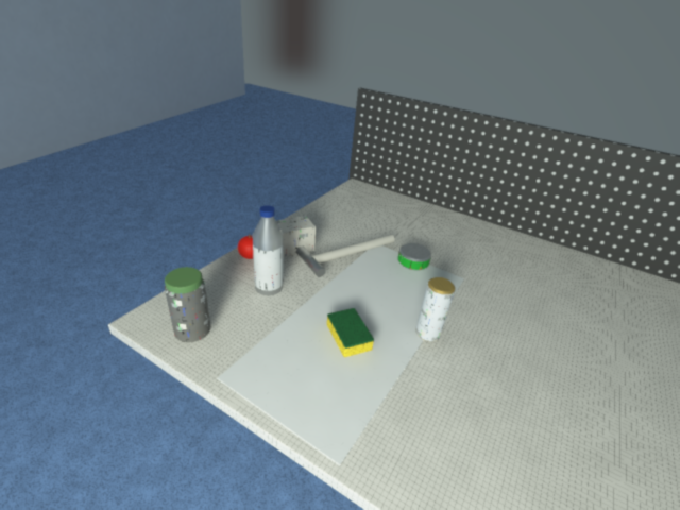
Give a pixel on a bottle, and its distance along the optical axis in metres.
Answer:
(268,253), 0.829 metres

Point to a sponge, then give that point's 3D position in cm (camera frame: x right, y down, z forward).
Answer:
[350,332], at (2.0, 15.2, 77.3)

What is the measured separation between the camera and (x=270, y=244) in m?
0.819

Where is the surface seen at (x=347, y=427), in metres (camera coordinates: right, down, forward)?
(0.013, 0.282, 0.639)

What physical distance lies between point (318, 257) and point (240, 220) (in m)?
1.869

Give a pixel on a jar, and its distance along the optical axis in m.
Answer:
(187, 304), 0.703 m

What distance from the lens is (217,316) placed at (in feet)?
2.716

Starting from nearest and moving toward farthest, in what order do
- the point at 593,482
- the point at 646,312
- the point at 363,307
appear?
the point at 593,482 → the point at 363,307 → the point at 646,312

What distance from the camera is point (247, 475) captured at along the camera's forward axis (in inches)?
52.45

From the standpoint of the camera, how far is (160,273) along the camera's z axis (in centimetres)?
218.2

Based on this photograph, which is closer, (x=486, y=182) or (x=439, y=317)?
(x=439, y=317)

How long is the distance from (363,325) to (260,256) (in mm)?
262

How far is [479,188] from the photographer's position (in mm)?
1255

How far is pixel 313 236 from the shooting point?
1.035 m

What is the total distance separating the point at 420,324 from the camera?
2.644 feet

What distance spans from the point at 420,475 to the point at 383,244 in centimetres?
62.7

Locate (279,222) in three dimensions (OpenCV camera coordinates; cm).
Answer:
(-15.7, -8.5, 102.2)

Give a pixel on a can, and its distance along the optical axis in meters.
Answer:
[414, 256], 1.012 meters

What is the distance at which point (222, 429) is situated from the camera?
57.45 inches

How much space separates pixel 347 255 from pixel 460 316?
0.330 meters

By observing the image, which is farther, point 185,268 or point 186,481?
point 186,481
